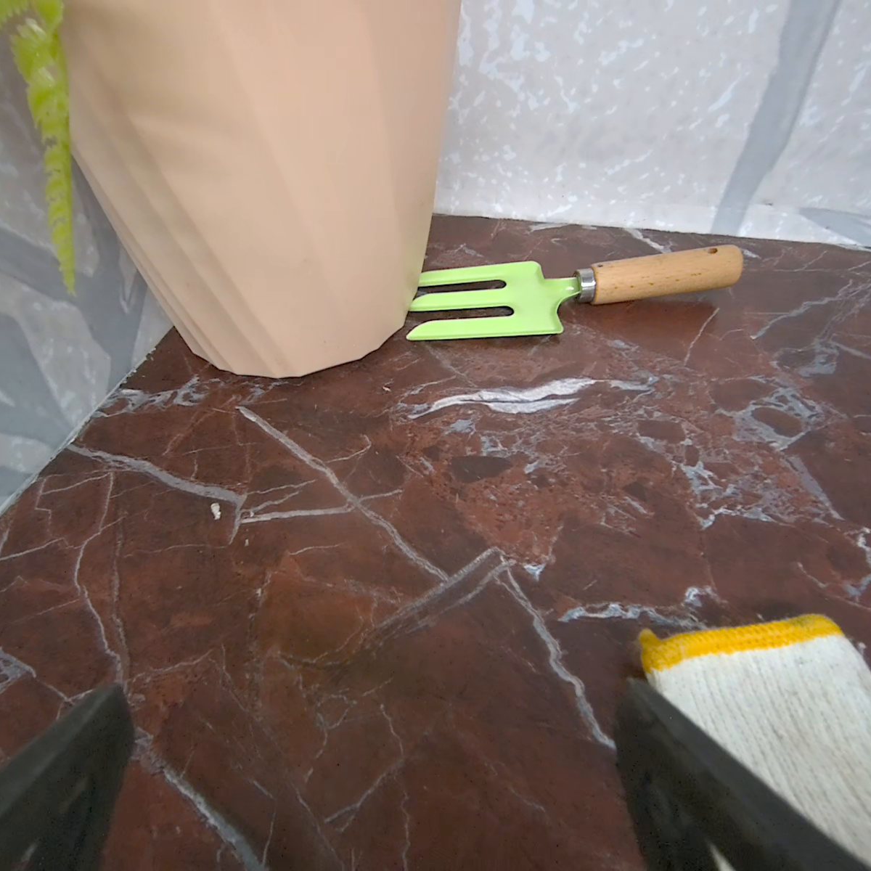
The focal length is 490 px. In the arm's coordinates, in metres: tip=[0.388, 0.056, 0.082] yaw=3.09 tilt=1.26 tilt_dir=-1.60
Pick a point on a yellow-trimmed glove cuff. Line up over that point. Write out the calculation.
Yellow-trimmed glove cuff: pixel (731, 641)
Going straight down, the gripper lands at: (385, 797)
Gap right in the picture ≈ 0.113 m
Gap up in the picture ≈ 0.035 m
Picture right, in the arm's axes = (cos(yaw), sin(yaw)) = (cos(3.09), sin(3.09)) = (-0.999, 0.052)
Picture up, in the arm's axes = (-sin(yaw), cos(yaw)) = (-0.052, -0.999)
Move = gap right * picture right + gap up * picture up = 0.113 * (-0.999, 0.052) + 0.035 * (-0.052, -0.999) = (-0.115, -0.029) m
Target = tip + move = (0.388, 0.056) + (-0.115, -0.029) = (0.273, 0.027) m
Distance to move = sqrt((-0.115)^2 + (-0.029)^2) = 0.119 m
Already lined up (within 0.02 m)? 0.119 >= 0.02, so no
